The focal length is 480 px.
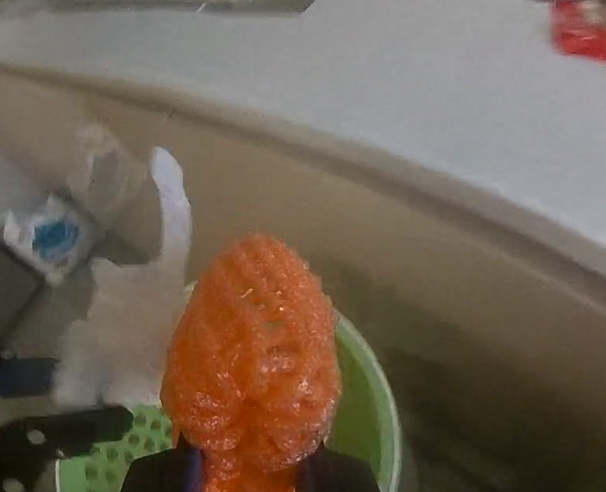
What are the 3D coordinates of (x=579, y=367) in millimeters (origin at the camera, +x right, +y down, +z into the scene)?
(145, 57, 214)

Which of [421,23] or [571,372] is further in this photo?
[421,23]

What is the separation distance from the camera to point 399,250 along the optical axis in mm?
264

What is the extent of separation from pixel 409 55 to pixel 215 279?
17.7cm

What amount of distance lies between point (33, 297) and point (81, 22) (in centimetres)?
130.3

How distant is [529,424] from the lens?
1.067 feet

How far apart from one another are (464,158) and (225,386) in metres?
0.14

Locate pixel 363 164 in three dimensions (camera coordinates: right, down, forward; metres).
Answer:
(0.026, -0.035, 0.203)

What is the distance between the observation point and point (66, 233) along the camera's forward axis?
134.9 cm

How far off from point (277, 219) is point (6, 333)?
1.45 m

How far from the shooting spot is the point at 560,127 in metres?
0.19

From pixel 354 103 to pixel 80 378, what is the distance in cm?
17.8

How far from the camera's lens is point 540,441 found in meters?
0.34

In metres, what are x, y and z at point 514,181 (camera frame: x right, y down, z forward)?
(0.085, -0.027, 0.179)

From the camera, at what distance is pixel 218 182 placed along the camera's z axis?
373mm

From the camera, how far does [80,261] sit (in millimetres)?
1431

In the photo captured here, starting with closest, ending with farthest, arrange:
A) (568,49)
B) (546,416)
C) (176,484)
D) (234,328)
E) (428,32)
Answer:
(176,484)
(234,328)
(568,49)
(428,32)
(546,416)

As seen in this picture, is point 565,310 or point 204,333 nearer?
point 204,333

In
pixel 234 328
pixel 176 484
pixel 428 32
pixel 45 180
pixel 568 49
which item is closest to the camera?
pixel 176 484

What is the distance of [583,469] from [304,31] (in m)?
0.37

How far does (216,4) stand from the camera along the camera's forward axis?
317 mm

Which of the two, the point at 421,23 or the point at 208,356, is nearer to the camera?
the point at 208,356

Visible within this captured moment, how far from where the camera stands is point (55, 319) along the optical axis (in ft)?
4.42
